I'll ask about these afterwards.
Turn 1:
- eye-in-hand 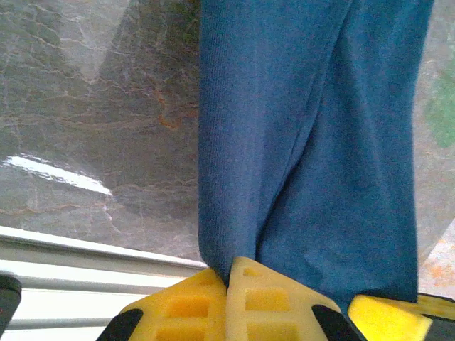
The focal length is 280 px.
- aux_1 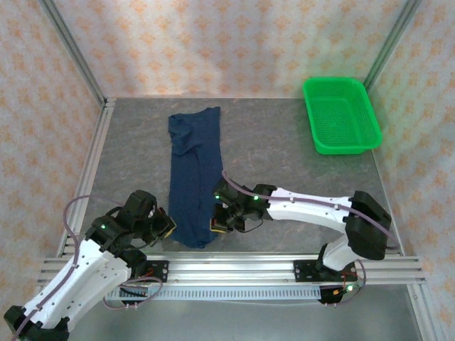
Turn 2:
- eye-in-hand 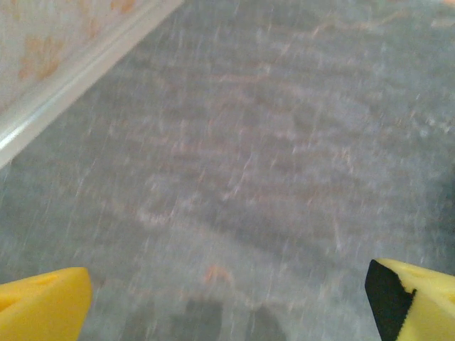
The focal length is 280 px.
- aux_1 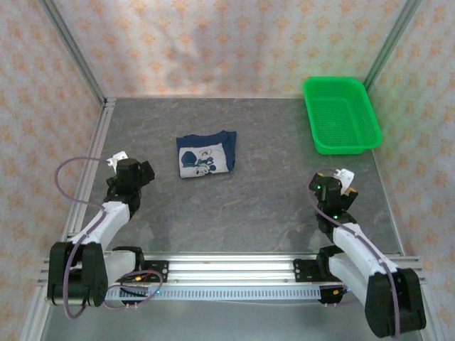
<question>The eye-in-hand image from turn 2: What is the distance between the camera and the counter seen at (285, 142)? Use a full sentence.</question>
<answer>Relative to the camera, the counter seen at (285, 142) sits at a depth of 23.2 centimeters.</answer>
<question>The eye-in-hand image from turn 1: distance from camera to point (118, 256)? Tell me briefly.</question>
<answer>The distance between the lens and point (118, 256) is 18.4 centimeters.</answer>
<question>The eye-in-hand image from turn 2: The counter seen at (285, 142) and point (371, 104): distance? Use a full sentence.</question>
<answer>Measured point to point, the counter seen at (285, 142) and point (371, 104) are 10.1 centimeters apart.</answer>
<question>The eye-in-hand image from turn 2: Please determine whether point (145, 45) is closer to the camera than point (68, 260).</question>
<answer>No.</answer>
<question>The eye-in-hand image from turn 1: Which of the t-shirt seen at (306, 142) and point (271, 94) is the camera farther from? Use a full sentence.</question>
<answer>For the t-shirt seen at (306, 142) versus point (271, 94), the deeper object is the t-shirt seen at (306, 142).</answer>
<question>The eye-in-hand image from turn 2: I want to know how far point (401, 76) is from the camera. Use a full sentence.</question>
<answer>The estimated depth of point (401, 76) from the camera is 28.4 centimeters.</answer>
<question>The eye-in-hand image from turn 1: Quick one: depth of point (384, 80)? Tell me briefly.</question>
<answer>The range from the camera to point (384, 80) is 27.5 centimeters.</answer>
